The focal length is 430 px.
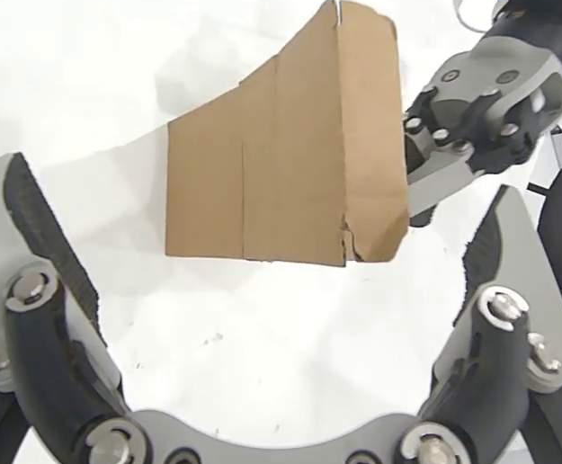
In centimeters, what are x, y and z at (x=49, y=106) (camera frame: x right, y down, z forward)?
(-12.0, -6.4, 21.1)

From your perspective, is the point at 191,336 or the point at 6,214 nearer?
the point at 6,214

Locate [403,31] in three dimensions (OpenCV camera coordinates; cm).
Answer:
(12.6, -20.3, 41.9)

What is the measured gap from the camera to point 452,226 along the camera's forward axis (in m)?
0.450

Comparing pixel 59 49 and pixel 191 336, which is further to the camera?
pixel 191 336

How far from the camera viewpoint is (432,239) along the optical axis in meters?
0.426

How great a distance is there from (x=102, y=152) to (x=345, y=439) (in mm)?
208

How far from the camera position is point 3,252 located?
0.254ft

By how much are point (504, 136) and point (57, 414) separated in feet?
0.726

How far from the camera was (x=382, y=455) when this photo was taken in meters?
0.065

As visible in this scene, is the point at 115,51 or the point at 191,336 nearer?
the point at 115,51

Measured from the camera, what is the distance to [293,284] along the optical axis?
31.3 centimetres

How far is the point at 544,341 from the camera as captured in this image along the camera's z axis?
86mm

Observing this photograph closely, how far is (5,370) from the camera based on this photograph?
0.255ft

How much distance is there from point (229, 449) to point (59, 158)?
0.644 feet

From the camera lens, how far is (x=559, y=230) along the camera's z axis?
1386 mm

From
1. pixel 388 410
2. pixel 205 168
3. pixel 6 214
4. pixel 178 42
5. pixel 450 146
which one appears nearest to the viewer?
pixel 6 214

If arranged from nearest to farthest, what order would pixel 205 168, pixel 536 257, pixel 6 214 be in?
pixel 6 214 → pixel 536 257 → pixel 205 168

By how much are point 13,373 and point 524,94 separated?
0.245 meters

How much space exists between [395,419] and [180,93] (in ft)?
0.774

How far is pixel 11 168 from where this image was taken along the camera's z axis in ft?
0.299

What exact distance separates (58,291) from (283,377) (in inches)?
9.71

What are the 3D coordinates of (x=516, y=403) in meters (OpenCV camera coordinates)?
(0.038, 0.028, 0.074)
